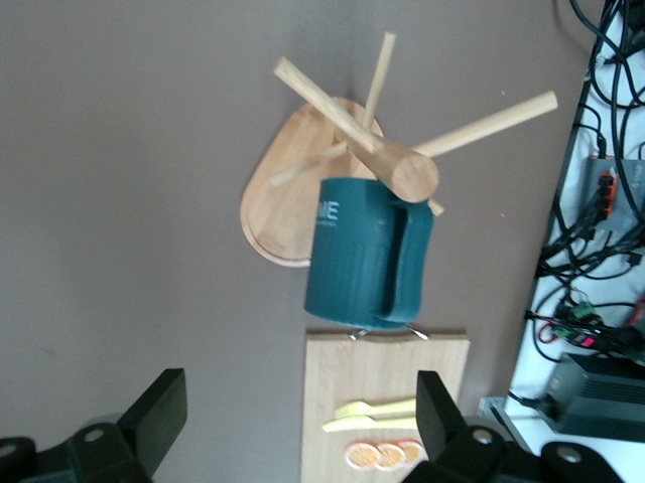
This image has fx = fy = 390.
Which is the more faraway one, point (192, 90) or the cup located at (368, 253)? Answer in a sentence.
Between point (192, 90) and the cup located at (368, 253), the more distant from the lens is point (192, 90).

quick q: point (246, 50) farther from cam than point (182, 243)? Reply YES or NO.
NO.

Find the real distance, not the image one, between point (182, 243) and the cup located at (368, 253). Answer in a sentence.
The segment joining point (182, 243) and the cup located at (368, 253) has a length of 13.0 in.

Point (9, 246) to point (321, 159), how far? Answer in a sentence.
Measured in 3D, the distance from point (9, 246) to point (321, 159) is 16.4 in.

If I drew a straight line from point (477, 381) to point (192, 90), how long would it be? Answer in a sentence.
The direct distance between point (477, 381) and point (192, 90) works out to 22.9 in.

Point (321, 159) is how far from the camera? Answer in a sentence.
Point (321, 159) is at a depth of 13.9 in.

